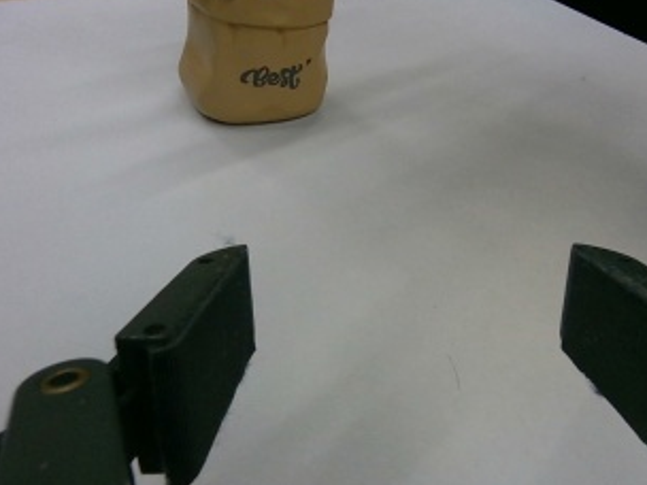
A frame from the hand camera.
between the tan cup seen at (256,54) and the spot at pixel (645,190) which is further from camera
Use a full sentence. When the tan cup seen at (256,54) and the spot at pixel (645,190) are compared by camera distance, the farther is the spot at pixel (645,190).
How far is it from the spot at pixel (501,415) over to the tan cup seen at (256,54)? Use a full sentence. The distance of the spot at pixel (501,415) from the tan cup seen at (256,54) is about 201 mm.
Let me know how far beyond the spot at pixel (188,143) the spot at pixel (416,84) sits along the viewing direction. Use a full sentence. Measured from the camera, the spot at pixel (416,84) sits behind the spot at pixel (188,143) by 76 mm.
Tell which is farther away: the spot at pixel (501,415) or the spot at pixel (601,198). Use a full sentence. For the spot at pixel (501,415) versus the spot at pixel (601,198), the deeper object is the spot at pixel (601,198).
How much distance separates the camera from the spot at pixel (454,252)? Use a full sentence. The camera sees the spot at pixel (454,252) at a depth of 219 mm.
